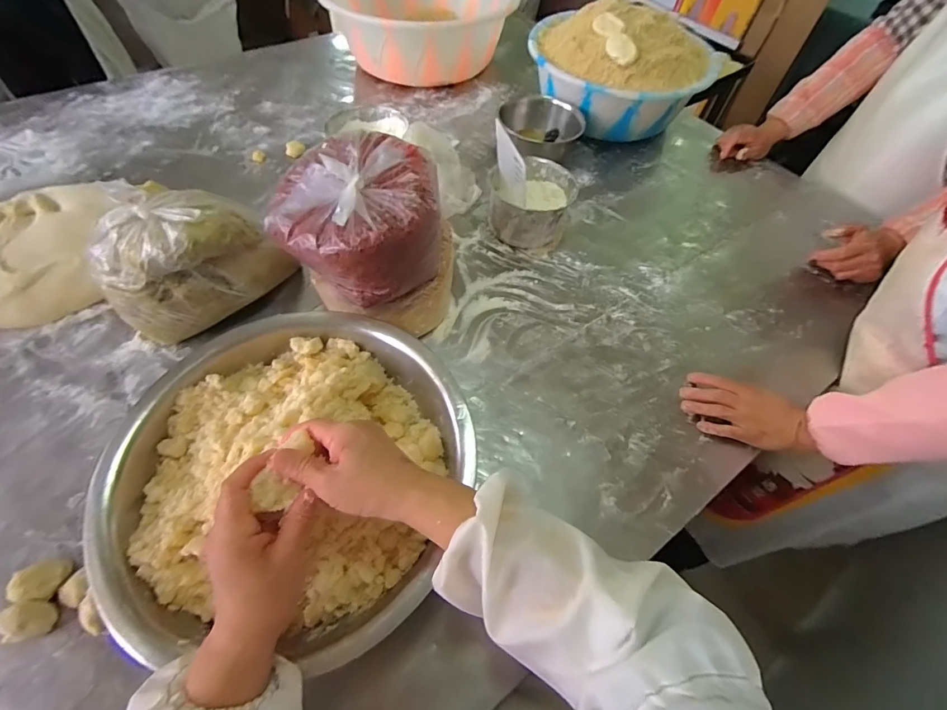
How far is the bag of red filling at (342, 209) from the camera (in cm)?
54.9
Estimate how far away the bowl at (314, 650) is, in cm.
46.0
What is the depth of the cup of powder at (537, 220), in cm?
74.1
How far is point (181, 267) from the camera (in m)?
0.51
